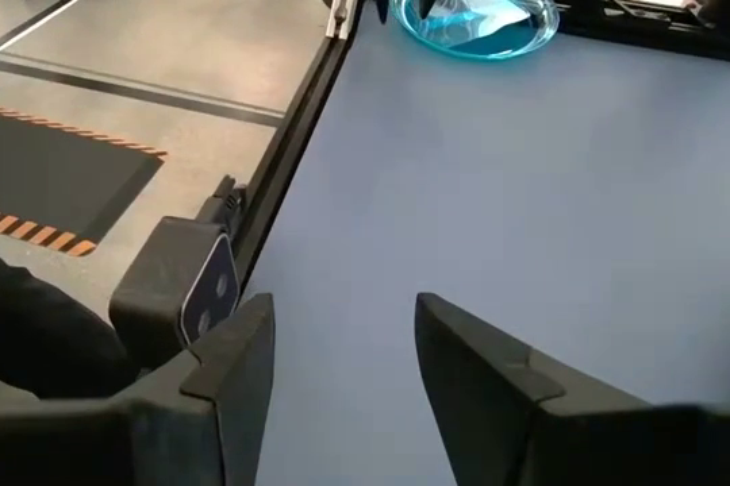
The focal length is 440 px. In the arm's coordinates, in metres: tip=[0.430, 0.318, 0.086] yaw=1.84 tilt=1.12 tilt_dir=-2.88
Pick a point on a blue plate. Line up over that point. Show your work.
Blue plate: at (477, 24)
Where the gripper would land: (332, 442)
Error right in the image ≈ 0.142 m
Error up in the image ≈ 0.357 m
Image right, in the arm's axes = (cos(yaw), sin(yaw)) = (cos(1.84), sin(1.84)) = (-0.266, 0.964)
Image up, in the arm's axes = (-sin(yaw), cos(yaw)) = (-0.964, -0.266)
Move = error right × image right + error up × image up = 0.142 × (-0.266, 0.964) + 0.357 × (-0.964, -0.266) = (-0.382, 0.042) m
Goal = tip + move = (0.430, 0.318) + (-0.382, 0.042) = (0.048, 0.360) m
Distance to move = √((-0.382)² + 0.042²) = 0.384 m
Lined up before moving (within 0.02 m)? 0.384 ≥ 0.02, so no
